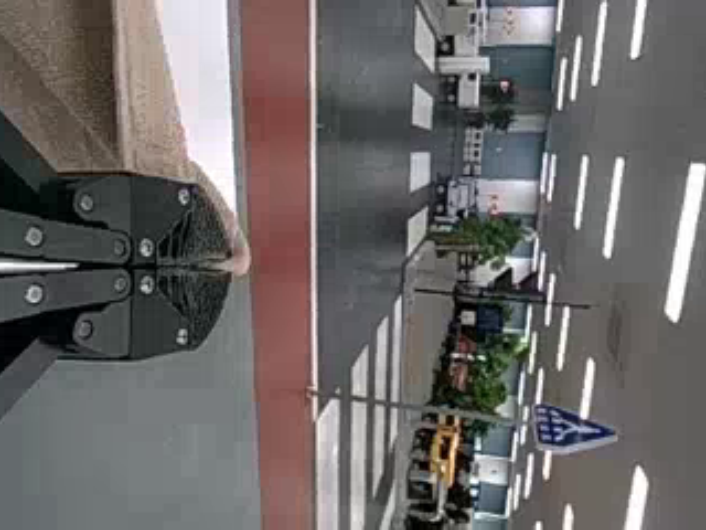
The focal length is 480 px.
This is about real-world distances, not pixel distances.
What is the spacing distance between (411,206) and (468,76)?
4.438 meters

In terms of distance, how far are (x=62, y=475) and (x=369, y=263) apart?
3632mm

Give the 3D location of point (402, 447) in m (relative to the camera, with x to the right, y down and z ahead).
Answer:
(0.783, 2.837, 7.428)

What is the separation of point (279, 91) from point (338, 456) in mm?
3137

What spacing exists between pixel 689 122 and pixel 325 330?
11.214 feet

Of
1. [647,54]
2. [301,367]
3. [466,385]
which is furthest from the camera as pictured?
[466,385]

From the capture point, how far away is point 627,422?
4.670m

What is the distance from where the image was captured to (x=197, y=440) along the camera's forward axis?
7.028ft

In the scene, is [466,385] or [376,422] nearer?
[376,422]

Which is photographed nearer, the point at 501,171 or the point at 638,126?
the point at 638,126

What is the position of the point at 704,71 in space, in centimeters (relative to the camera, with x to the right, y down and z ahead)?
(271.9, -149.6, 346.0)

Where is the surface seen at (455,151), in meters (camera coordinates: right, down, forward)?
(2.726, -3.010, 12.490)

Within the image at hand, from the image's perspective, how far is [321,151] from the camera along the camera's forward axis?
337.1 cm

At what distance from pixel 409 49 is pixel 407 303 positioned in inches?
134.54

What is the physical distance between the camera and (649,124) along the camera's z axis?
15.577 feet

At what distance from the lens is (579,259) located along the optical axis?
7.873 m

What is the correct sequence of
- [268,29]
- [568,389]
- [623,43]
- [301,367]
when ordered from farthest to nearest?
[568,389] > [623,43] > [301,367] > [268,29]

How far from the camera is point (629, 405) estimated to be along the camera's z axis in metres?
4.610

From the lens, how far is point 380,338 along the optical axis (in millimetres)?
5546

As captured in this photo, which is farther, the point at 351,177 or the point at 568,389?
the point at 568,389

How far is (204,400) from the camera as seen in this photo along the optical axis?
2.158 m

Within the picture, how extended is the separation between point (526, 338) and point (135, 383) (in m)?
13.298

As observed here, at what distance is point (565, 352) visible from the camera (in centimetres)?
832.6
